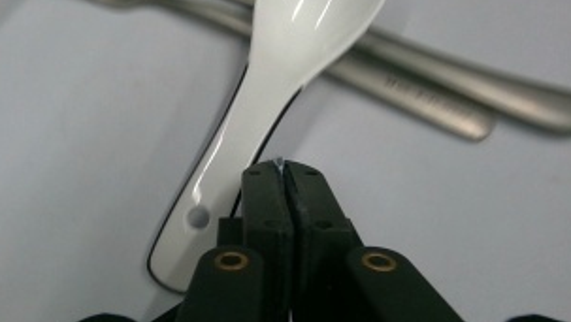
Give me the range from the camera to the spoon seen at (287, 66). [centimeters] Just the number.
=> 13.8
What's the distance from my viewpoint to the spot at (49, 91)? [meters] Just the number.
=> 0.135
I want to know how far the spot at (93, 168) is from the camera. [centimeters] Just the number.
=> 12.4
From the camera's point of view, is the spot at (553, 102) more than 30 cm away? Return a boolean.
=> false
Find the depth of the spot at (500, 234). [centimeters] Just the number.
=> 12.9
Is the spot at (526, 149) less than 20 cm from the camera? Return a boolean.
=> true
